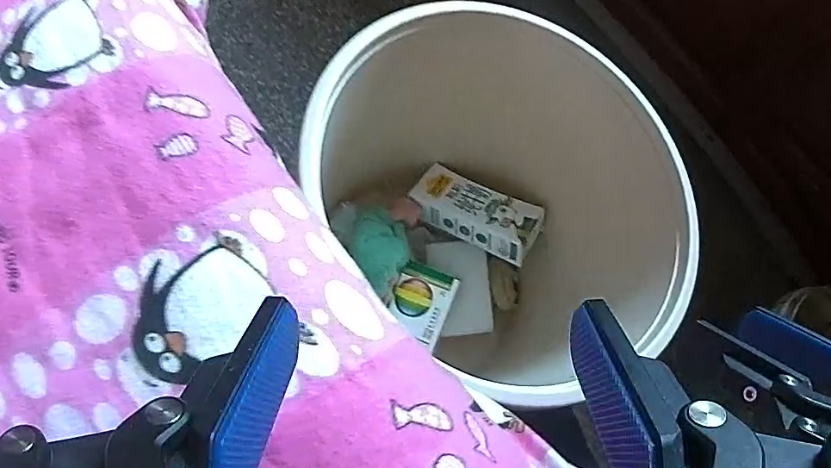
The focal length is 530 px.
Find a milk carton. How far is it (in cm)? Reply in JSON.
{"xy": [478, 212], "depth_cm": 48.2}
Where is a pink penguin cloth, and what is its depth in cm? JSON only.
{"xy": [54, 179], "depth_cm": 15.5}
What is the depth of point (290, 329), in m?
0.11
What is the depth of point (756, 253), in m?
0.94
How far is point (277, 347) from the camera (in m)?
0.10
